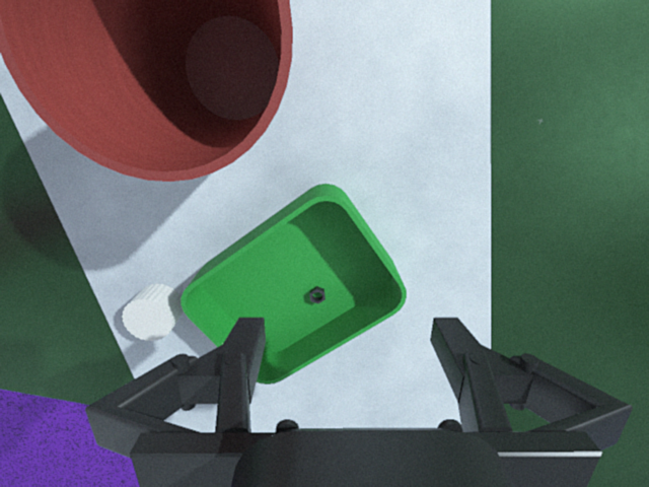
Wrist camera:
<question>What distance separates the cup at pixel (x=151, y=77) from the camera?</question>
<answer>Somewhere near 6.0 inches.</answer>
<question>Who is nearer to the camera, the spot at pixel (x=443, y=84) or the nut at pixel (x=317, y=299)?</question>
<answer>The spot at pixel (x=443, y=84), it seems.</answer>
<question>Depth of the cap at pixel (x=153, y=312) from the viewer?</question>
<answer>Estimated at 8.5 inches.</answer>
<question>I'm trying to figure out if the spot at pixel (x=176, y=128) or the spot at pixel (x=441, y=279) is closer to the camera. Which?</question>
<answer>Closer: the spot at pixel (x=176, y=128)</answer>
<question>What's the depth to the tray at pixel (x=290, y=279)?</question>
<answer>The camera is 8.9 inches from the tray at pixel (x=290, y=279).</answer>
